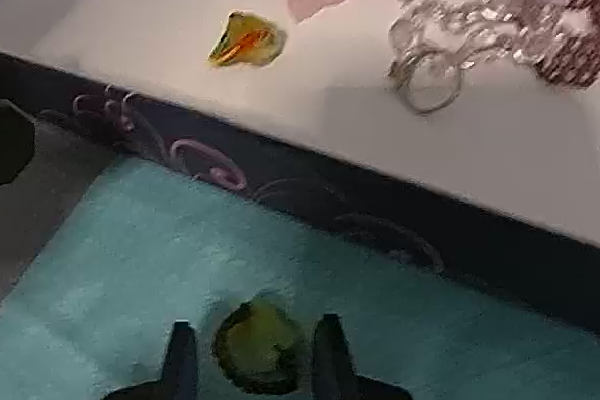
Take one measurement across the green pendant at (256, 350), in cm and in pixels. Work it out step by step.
True size ≈ 2.1 cm
Endpoints: (251, 394), (264, 297)
Size in the image = √((264 - 251)² + (394 - 297)²) = 98 px
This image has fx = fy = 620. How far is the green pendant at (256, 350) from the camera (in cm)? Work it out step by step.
Distance from the camera = focal length × true size / size in the image = 620 × 2.1 / 98 = 13.3 cm
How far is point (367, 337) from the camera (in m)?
0.128
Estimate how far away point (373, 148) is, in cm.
15.8
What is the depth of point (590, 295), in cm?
10.3
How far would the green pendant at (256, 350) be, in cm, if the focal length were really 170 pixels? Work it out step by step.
Distance from the camera = focal length × true size / size in the image = 170 × 2.1 / 98 = 3.6 cm
